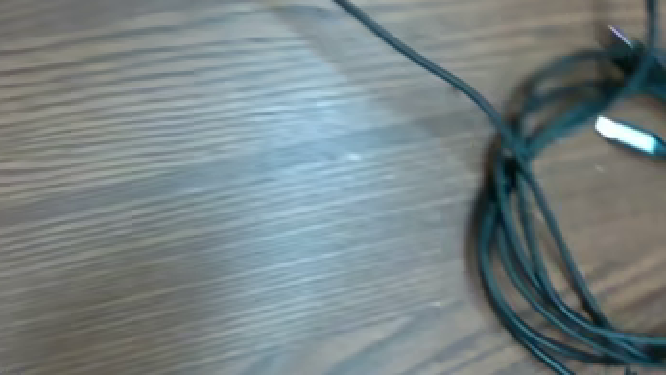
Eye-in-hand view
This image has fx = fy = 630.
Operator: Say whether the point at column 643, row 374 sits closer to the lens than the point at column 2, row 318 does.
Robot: no
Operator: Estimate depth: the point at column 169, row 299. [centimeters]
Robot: 27.8 centimetres
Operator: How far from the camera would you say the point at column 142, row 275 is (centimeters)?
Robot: 27.7 centimetres
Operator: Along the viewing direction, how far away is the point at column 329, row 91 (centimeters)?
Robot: 30.2 centimetres
